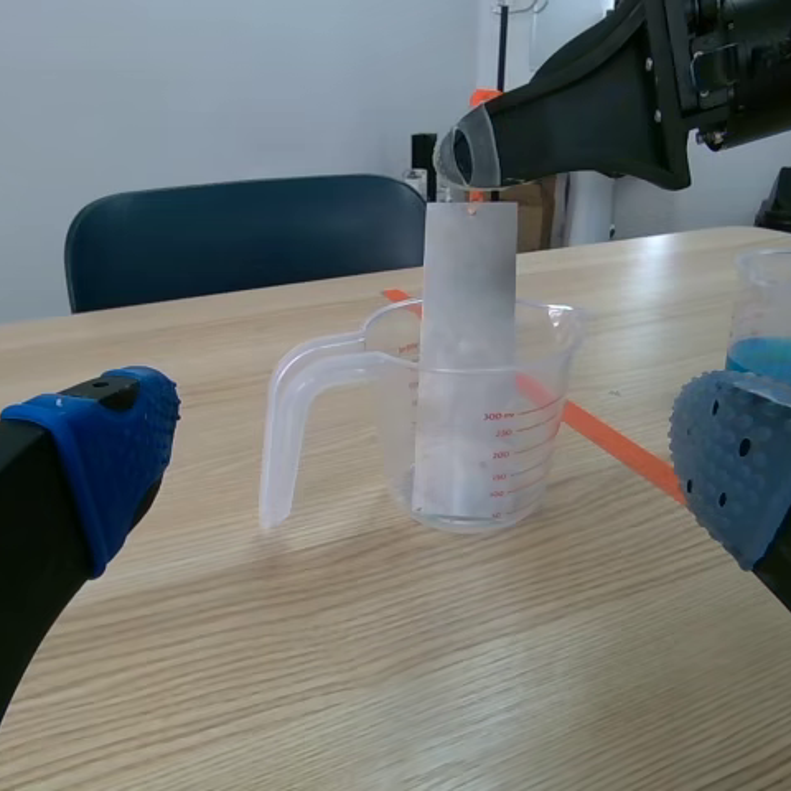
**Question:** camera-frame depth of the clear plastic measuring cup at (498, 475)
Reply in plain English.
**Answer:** Measured from the camera, the clear plastic measuring cup at (498, 475) is 10.4 in away.

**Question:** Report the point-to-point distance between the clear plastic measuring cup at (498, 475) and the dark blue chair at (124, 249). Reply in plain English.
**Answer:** The estimated distance from the dark blue chair at (124, 249) to the clear plastic measuring cup at (498, 475) is 22.8 in.

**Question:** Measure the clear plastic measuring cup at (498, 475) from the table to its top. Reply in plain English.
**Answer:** The clear plastic measuring cup at (498, 475) stands 3.4 in high.

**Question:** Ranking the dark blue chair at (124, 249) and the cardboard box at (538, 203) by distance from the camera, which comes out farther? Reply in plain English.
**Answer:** Of the two, the dark blue chair at (124, 249) and the cardboard box at (538, 203), the farther is the cardboard box.

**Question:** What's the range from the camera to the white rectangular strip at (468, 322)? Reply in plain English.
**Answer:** From the viewpoint of this photo, the white rectangular strip at (468, 322) is 12.0 in away.

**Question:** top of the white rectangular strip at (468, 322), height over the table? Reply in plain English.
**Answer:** The top of the white rectangular strip at (468, 322) is 4.8 in above the table.

